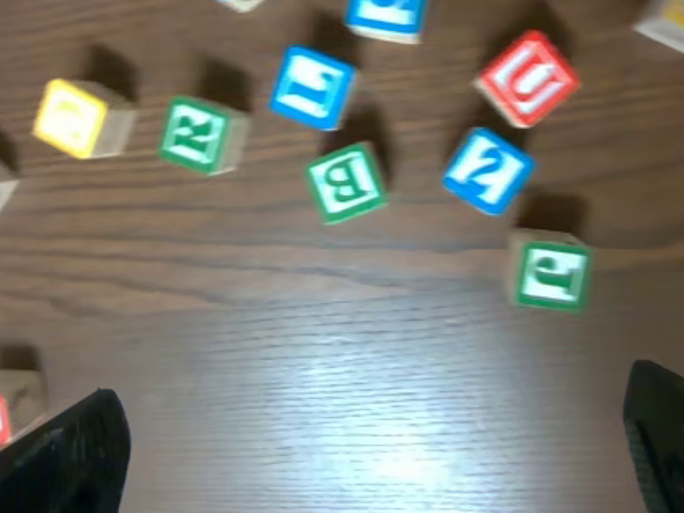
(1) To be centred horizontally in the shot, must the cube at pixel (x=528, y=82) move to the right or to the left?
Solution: left
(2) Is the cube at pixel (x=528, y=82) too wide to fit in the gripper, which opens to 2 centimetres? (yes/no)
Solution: yes
